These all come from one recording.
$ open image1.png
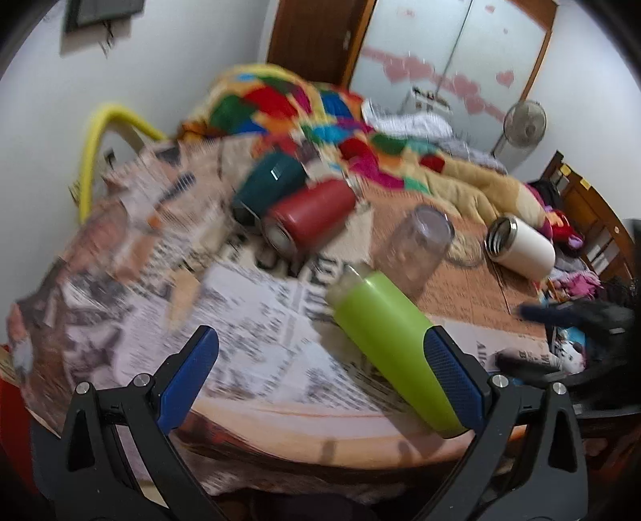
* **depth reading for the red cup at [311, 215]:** 25.0 cm
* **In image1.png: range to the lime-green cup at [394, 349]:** 18.4 cm
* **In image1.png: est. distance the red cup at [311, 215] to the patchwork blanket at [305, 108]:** 62.7 cm
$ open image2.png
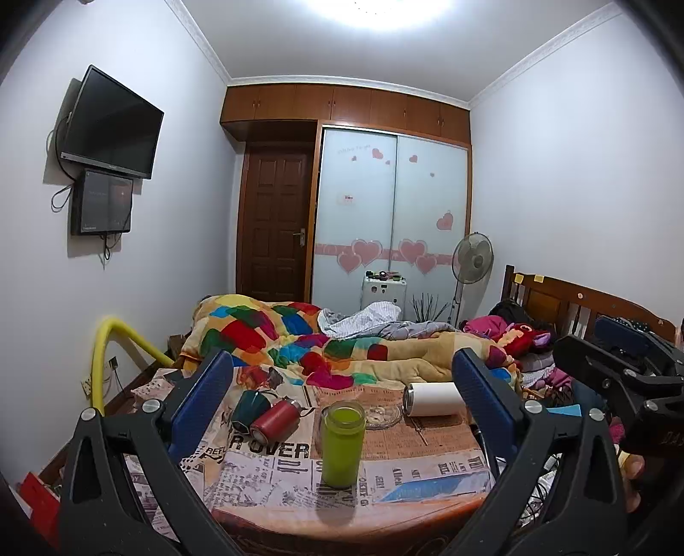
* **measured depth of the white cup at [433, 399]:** 52.6 cm
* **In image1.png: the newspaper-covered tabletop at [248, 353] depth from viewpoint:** 20.0 cm
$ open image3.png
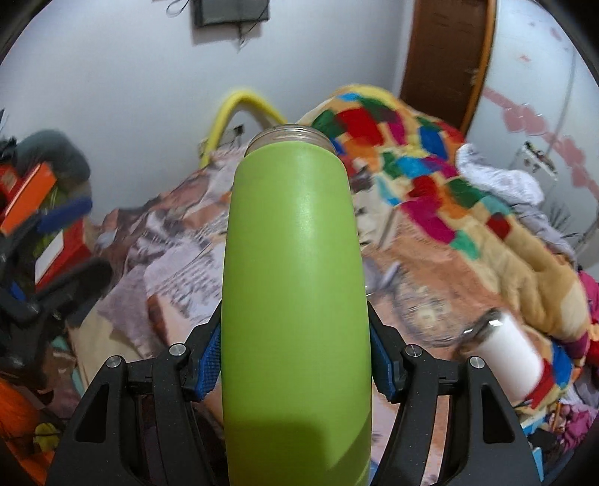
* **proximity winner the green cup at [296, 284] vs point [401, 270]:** The green cup at [296, 284]
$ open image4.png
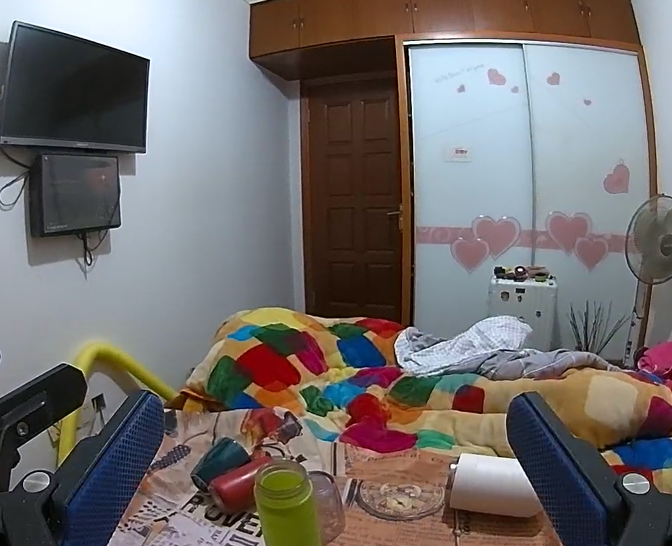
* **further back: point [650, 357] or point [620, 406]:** Point [650, 357]
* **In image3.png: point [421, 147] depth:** 72.0 cm
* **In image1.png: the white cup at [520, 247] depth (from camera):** 29.0 cm
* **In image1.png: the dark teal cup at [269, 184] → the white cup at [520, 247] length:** 37.4 cm
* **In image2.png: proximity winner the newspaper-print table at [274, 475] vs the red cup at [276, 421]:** The newspaper-print table
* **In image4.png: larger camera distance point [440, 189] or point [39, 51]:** Point [440, 189]
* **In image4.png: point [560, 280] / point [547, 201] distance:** 45.7 cm
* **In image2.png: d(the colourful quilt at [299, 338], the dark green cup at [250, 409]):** 67.4 cm
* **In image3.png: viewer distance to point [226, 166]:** 57.0 cm
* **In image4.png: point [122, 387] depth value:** 156.6 cm
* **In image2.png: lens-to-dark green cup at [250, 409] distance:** 47.5 cm
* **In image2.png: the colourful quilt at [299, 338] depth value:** 114.9 cm
